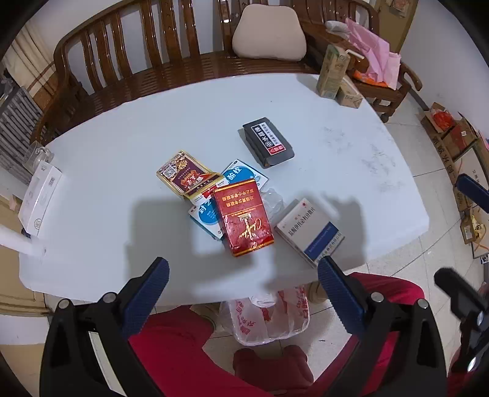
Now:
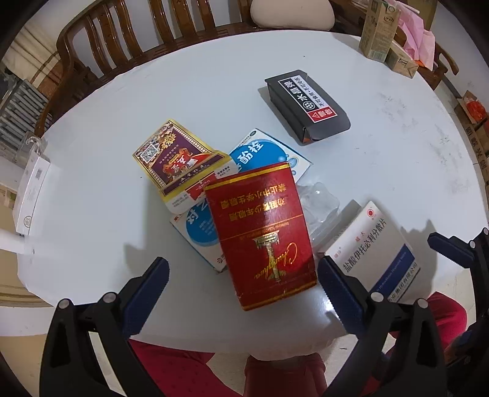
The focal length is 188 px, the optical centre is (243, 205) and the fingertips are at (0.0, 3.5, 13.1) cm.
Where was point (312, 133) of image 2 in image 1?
[269, 161]
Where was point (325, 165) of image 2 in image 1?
[277, 179]
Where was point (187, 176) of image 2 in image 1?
[200, 186]
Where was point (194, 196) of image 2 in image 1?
[206, 197]
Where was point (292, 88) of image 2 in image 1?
[259, 132]
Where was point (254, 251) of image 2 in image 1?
[238, 223]
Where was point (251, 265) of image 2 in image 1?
[237, 231]
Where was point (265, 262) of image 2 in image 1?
[244, 229]
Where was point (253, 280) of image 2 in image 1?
[239, 239]
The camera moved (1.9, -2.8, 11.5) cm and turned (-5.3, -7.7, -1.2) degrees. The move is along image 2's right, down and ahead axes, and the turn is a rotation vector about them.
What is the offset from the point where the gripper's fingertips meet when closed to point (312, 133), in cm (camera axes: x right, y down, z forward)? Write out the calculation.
Match in image 1: (269, 161)
Lens distortion: too large to triangulate
Depth by eye ≈ 14.6 cm
Right of the camera ≈ 6.0 cm
Down from the camera ≈ -6.2 cm
From the fingertips = (right, down, depth) − fingertips = (6.0, -6.2, 14.6) − (0.0, 3.5, 13.1) = (6.0, -9.7, 1.5) cm
If I closed now, would that point be between the fingertips? no
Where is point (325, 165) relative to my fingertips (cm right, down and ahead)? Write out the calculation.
Match in image 1: (277, 179)
Lens distortion: too large to triangulate
Depth by eye ≈ 16.0 cm
Right of the camera ≈ 7.7 cm
Down from the camera ≈ -3.8 cm
From the fingertips = (right, down, depth) − fingertips = (7.7, -3.8, 16.0) − (0.0, 3.5, 13.1) = (7.7, -7.3, 2.9) cm
If I closed now, would that point be between the fingertips? no
